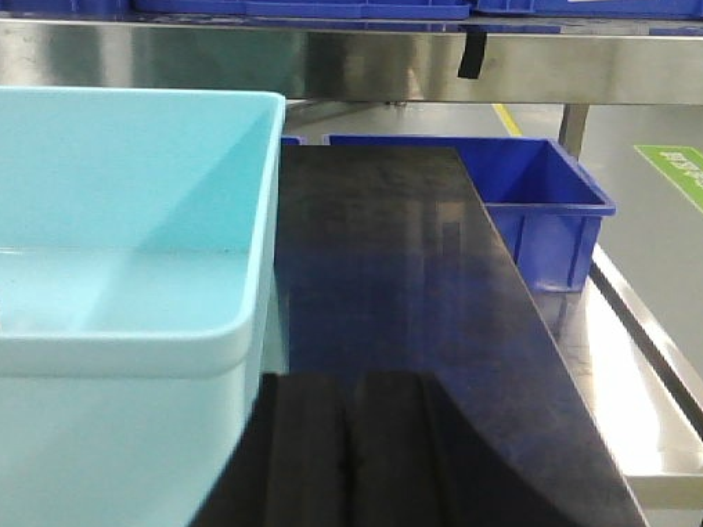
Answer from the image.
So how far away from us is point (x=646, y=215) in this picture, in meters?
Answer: 2.272 meters
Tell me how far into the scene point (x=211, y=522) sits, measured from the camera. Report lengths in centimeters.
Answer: 8.0 centimeters
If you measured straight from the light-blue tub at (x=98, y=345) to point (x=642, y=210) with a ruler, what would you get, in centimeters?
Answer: 235.3 centimeters
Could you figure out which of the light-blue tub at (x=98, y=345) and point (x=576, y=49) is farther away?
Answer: point (x=576, y=49)
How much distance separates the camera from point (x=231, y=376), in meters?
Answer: 0.200 meters
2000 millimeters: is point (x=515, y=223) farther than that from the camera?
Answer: no
